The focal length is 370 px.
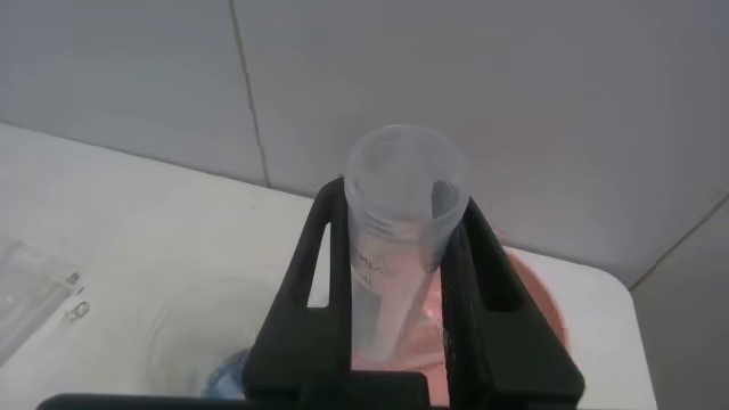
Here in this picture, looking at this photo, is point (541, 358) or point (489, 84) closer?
point (541, 358)

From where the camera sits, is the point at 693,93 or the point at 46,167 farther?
the point at 46,167

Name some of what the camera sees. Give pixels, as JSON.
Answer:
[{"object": "clear tube", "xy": [399, 216]}]

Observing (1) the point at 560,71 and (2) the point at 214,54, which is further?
(2) the point at 214,54

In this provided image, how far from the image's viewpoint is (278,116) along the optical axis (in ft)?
1.176

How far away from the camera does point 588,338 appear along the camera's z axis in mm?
316

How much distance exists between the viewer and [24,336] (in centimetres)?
29.9

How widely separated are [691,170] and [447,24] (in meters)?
0.212

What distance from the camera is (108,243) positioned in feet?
1.222

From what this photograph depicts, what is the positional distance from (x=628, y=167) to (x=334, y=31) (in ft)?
0.826

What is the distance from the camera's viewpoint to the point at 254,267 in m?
0.356

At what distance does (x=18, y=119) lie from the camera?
0.497 meters

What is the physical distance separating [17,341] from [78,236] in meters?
0.115

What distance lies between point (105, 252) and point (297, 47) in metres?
0.275

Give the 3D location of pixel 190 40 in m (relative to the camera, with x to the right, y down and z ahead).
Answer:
(-0.153, -0.151, 0.328)

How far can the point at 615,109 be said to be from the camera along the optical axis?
260 mm

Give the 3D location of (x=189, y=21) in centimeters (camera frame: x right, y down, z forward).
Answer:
(-14.7, -16.1, 31.4)

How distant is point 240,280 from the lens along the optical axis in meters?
0.344
